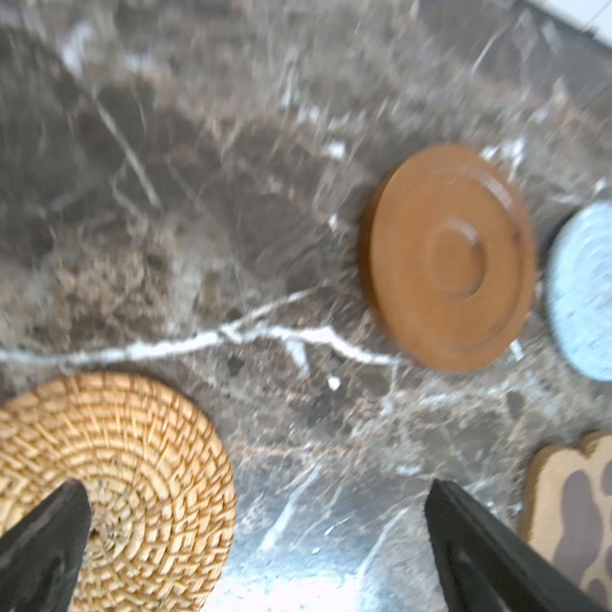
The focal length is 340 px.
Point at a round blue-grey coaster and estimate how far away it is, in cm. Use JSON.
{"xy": [605, 275], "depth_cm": 22.1}
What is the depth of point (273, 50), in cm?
15.9
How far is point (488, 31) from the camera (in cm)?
20.2
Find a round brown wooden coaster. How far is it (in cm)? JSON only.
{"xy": [445, 238], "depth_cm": 18.1}
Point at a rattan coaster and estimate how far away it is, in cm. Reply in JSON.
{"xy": [108, 430], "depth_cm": 12.9}
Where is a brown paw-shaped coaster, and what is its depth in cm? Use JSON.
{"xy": [588, 511], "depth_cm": 20.8}
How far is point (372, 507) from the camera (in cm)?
16.7
